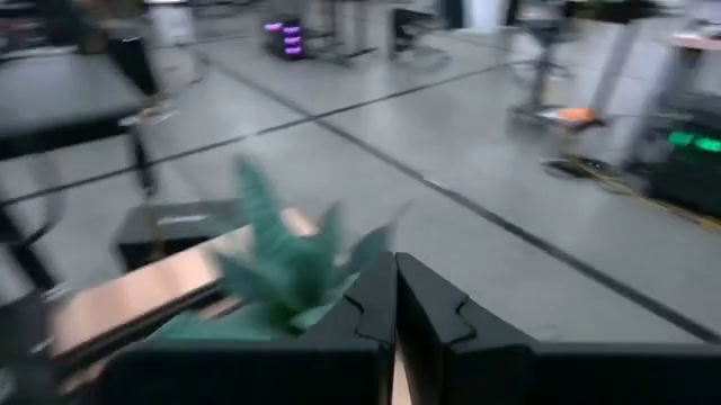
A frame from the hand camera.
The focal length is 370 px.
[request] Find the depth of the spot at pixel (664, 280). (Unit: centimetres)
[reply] 174.0 centimetres
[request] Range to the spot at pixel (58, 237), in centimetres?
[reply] 190.3 centimetres
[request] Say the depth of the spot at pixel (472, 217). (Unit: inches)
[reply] 83.9 inches
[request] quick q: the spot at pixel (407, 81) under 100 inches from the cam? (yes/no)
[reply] No
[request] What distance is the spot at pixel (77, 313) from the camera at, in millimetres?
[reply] 448 millimetres
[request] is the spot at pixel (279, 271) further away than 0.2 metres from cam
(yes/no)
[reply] Yes
